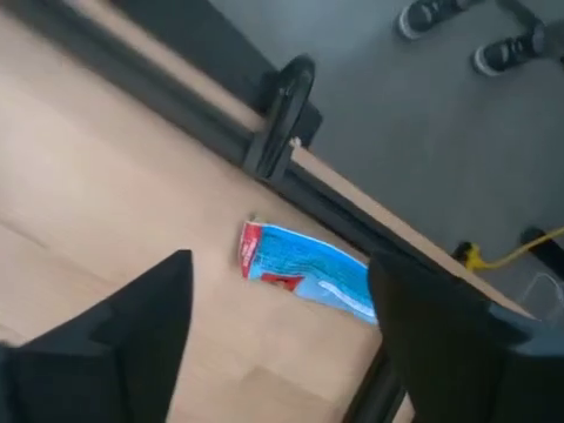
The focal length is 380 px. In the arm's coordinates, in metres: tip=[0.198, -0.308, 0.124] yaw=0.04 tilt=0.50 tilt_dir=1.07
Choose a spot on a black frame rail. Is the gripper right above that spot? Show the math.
Black frame rail: at (279, 112)
Spot straight below the gripper: (195, 253)
Gap right in the image ≈ 0.041 m
Gap up in the image ≈ 0.082 m
Image right, in the arm's axes = (cos(yaw), sin(yaw)) = (cos(0.04), sin(0.04)) = (0.999, 0.040)
Image up, in the arm's axes = (-sin(yaw), cos(yaw)) = (-0.040, 0.999)
Move = gap right · image right + gap up · image up = 0.041 · (0.999, 0.040) + 0.082 · (-0.040, 0.999) = (0.038, 0.084) m
New position = tip + move = (0.198, -0.308) + (0.038, 0.084) = (0.236, -0.224) m
Length of the move = √(0.038² + 0.084²) = 0.092 m
Lined up (within 0.02 m)? 0.092 ≥ 0.02, so no
